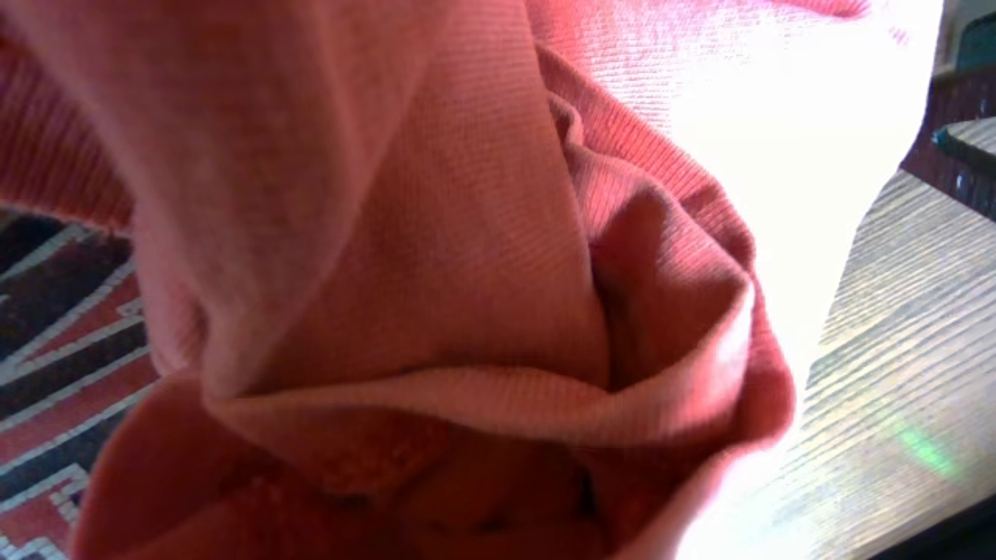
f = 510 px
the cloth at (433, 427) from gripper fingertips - 1 in.
